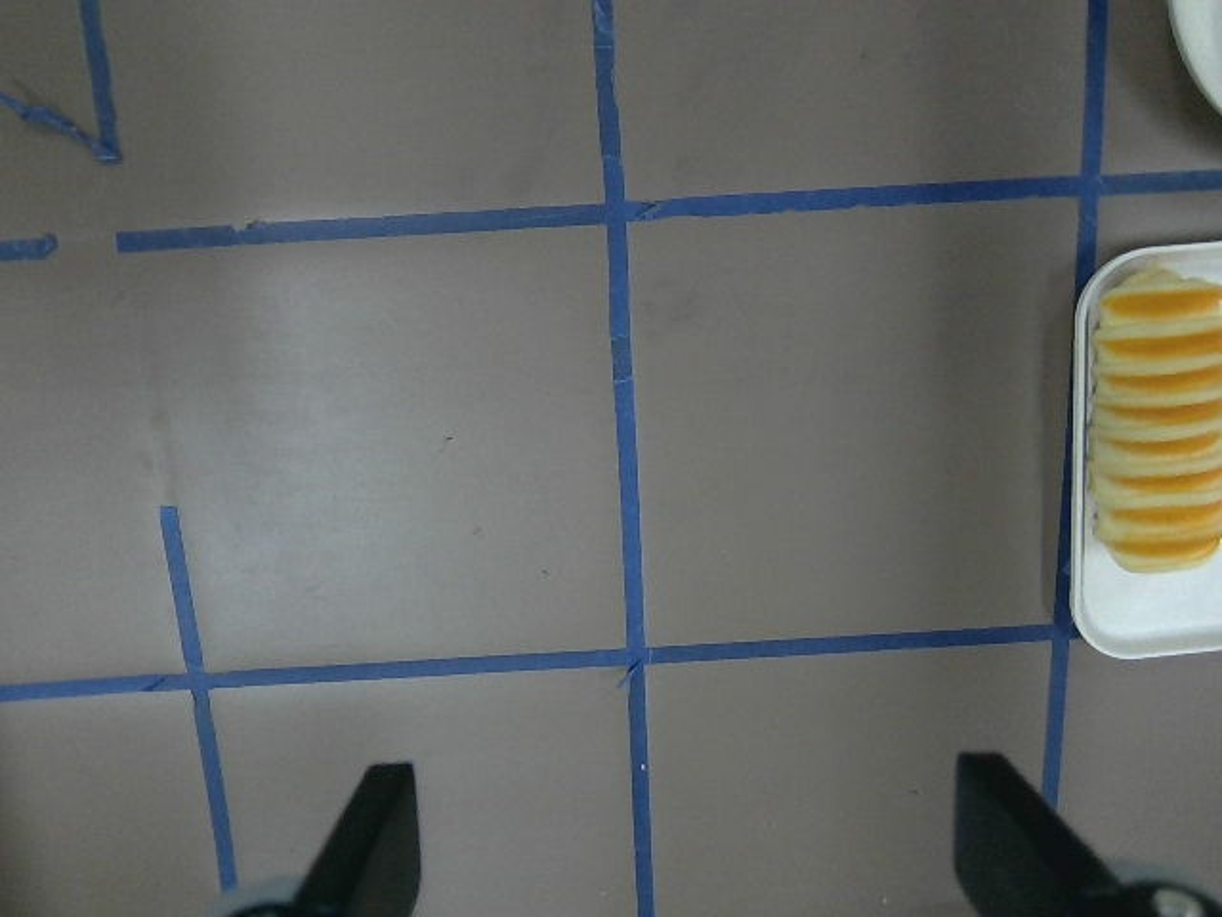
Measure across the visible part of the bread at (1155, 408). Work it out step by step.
Actual span ~ 15.1 cm
Opposite edges: (1155, 272), (1155, 572)
Span in the image = 572 - 272 = 300 px
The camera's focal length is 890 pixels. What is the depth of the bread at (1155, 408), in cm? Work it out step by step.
Depth = focal length * actual span / span in the image = 890 * 15.1 / 300 = 44.8 cm
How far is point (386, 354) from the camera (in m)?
0.46
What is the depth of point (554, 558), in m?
0.48
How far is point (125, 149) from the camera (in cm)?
43.1
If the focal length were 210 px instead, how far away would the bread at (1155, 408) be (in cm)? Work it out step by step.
Depth = focal length * actual span / span in the image = 210 * 15.1 / 300 = 10.6 cm
